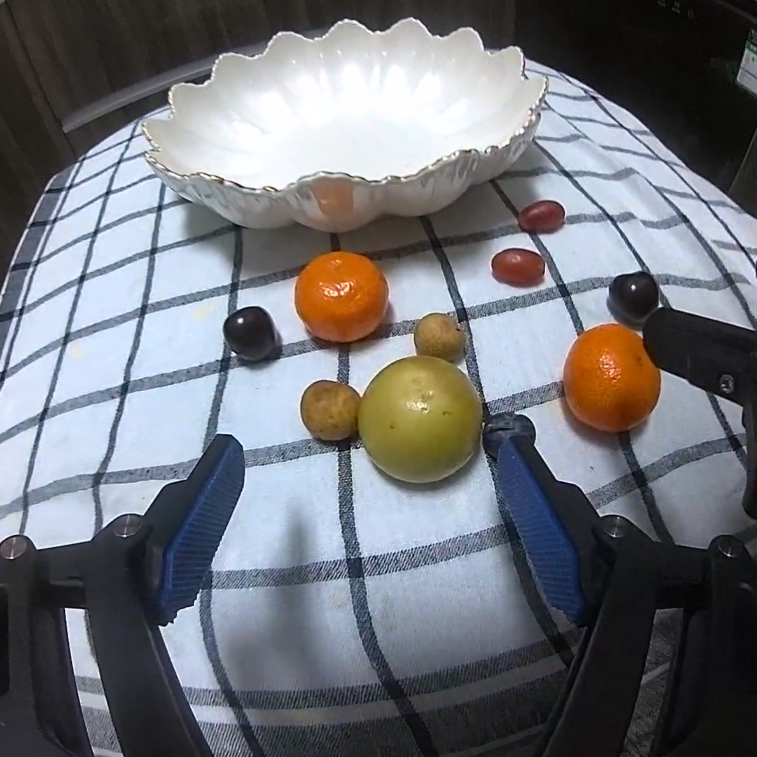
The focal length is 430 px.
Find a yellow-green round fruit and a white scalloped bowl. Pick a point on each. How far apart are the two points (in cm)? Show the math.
Yellow-green round fruit: pixel (419, 410), depth ≈ 14.3 cm
White scalloped bowl: pixel (353, 125), depth ≈ 32.7 cm
Gap in the image plane ≈ 19.7 cm
Depth gap = 32.7 - 14.3 = 18.4 cm
Total distance = √(gap in the image plane² + depth gap²) = √(19.7² + 18.4²) = 27.0 cm
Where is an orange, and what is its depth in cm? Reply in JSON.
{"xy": [610, 378], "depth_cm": 14.8}
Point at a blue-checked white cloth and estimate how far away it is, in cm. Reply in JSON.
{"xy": [372, 618], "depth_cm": 13.4}
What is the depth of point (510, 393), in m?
0.185
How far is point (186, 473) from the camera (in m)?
0.175
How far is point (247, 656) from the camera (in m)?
0.126
